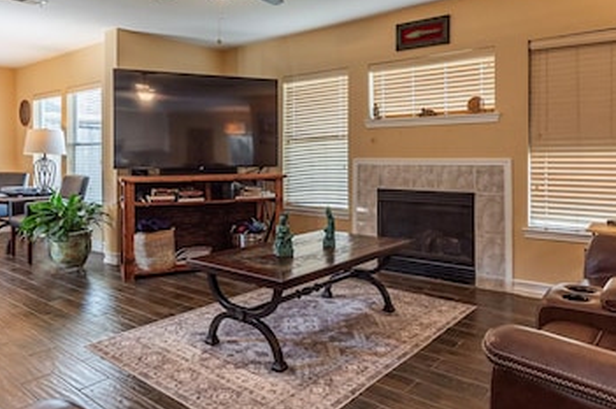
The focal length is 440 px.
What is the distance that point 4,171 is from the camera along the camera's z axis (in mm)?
6688

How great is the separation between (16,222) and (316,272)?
13.9 ft

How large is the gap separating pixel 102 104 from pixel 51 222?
1.44m

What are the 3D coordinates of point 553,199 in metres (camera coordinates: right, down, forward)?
(1.94, -0.07, 3.64)

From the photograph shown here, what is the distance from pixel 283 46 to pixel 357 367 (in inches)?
148

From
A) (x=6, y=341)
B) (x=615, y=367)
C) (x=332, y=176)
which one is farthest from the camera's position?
(x=332, y=176)

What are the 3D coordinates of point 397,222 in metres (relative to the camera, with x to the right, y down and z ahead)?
(0.87, 0.14, 4.44)

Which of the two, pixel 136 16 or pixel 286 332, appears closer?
pixel 286 332

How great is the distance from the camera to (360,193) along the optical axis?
15.1ft

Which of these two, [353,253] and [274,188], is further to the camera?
[274,188]

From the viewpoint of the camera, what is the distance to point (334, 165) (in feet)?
16.0

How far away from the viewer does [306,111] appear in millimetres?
5019

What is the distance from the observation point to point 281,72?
16.7ft

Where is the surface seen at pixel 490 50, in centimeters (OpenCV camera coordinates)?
(154, -133, 371)

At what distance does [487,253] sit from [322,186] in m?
1.83

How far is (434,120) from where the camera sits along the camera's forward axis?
4093 mm

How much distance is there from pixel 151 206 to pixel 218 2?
2.06 metres

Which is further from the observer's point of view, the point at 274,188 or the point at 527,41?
the point at 274,188

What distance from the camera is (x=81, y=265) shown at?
4.54 meters

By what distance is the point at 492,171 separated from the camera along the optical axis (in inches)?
151

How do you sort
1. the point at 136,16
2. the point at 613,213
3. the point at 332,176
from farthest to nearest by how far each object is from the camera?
the point at 332,176, the point at 136,16, the point at 613,213

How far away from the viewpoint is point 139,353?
2.65 meters

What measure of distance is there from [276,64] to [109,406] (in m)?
4.01
